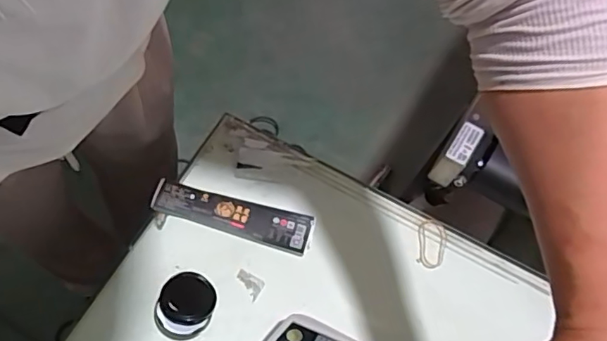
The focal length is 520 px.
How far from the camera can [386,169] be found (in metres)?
1.33

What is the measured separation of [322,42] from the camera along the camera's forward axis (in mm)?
1562

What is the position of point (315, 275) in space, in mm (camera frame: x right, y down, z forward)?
(12, 117, 577)

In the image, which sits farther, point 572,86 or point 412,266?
point 412,266

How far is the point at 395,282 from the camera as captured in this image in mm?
592

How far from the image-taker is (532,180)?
11.74 inches

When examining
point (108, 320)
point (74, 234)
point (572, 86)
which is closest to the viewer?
point (572, 86)

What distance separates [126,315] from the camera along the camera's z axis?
0.54 meters

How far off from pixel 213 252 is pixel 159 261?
63 millimetres

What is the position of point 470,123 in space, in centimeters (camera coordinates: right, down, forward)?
(17.6, -4.8, 59.8)

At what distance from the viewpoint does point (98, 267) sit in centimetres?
100.8

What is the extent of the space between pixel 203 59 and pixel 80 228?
660 mm

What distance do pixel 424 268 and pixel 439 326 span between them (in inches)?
2.59

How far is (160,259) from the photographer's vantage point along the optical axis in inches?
22.46

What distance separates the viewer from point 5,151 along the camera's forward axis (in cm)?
42.7

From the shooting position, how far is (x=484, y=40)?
0.973 feet

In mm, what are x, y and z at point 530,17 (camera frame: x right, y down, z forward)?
(106, -72, 275)

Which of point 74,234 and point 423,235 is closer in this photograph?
point 423,235

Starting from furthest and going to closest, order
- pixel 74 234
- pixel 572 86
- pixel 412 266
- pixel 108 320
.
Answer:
pixel 74 234
pixel 412 266
pixel 108 320
pixel 572 86

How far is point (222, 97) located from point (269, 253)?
91.9 centimetres

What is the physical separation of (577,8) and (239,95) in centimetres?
122.6

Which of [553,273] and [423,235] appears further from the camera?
[423,235]

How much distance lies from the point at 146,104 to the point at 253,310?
25.8 cm
